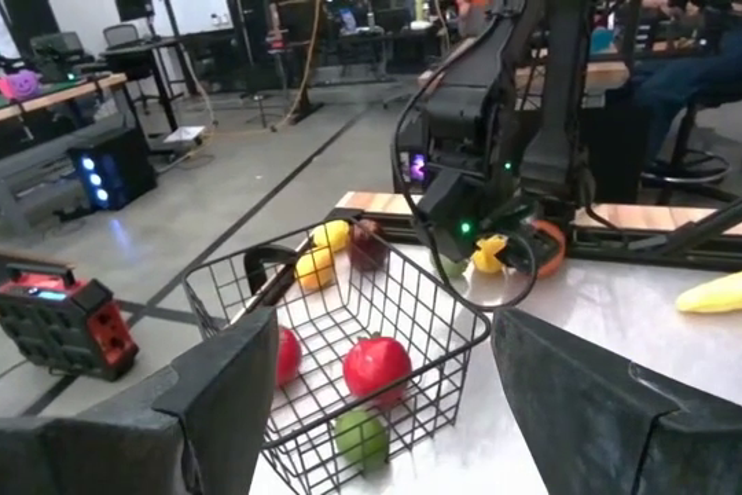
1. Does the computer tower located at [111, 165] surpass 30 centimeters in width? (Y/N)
Y.
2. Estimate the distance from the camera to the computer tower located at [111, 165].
325 centimeters.
